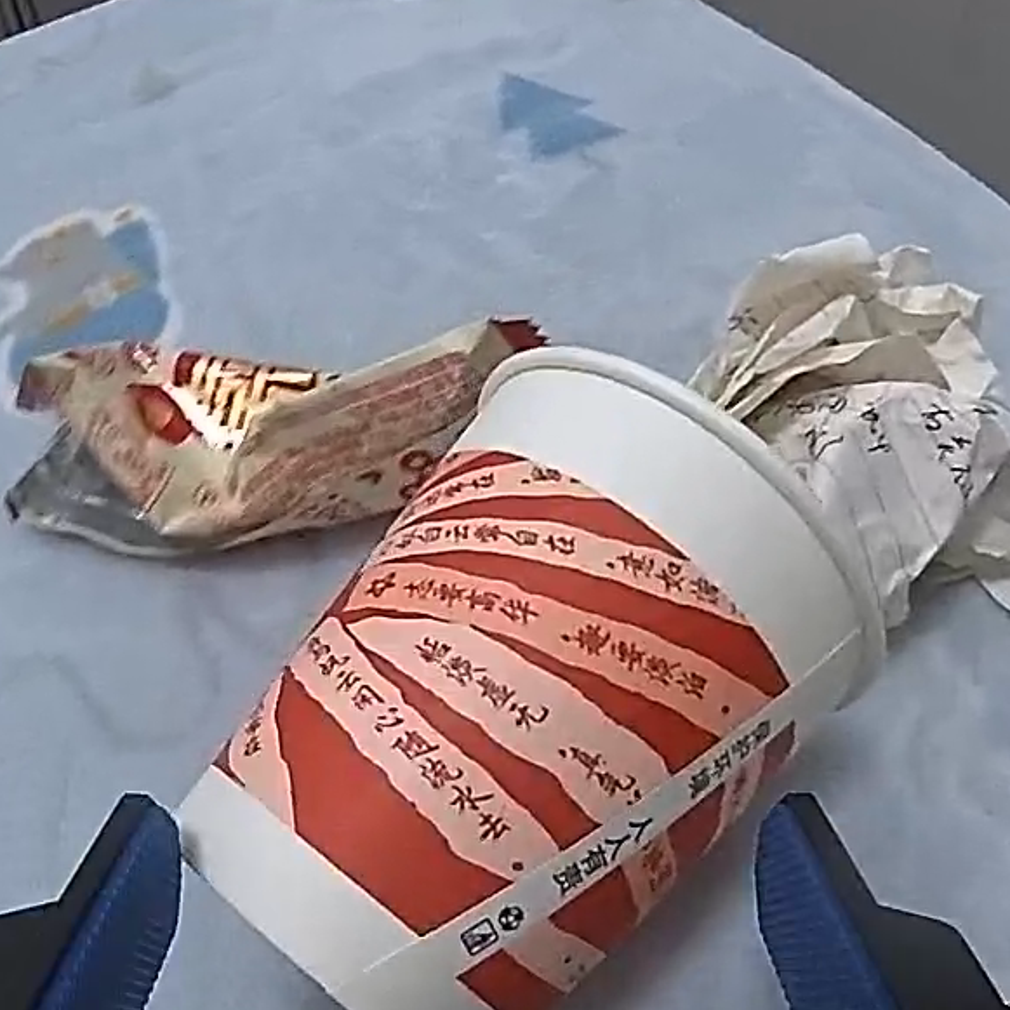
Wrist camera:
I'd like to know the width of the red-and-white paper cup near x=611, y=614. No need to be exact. approx. 5 centimetres
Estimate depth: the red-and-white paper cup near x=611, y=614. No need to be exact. approx. 12 centimetres
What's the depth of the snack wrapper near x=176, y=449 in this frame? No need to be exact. approx. 20 centimetres
